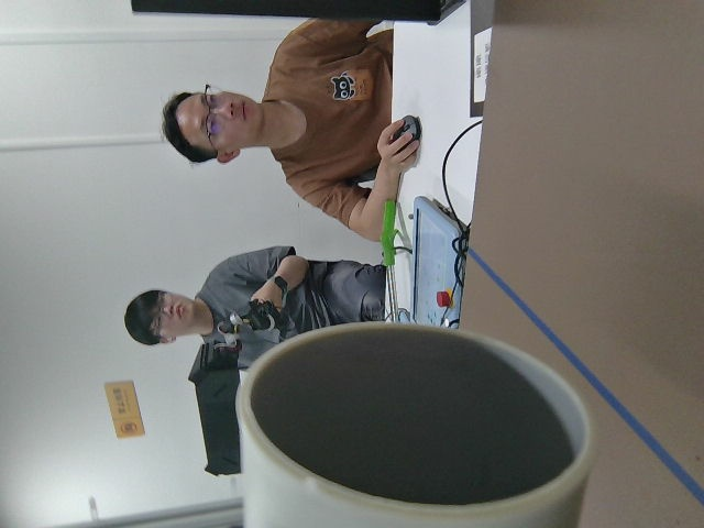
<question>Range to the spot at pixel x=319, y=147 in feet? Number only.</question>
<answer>4.7</answer>
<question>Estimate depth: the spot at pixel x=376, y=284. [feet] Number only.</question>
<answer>5.1</answer>
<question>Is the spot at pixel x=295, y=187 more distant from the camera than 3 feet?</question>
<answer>yes</answer>
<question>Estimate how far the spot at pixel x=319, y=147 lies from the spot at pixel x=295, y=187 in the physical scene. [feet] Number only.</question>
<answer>0.5</answer>
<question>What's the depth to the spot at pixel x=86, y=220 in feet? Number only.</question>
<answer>7.9</answer>
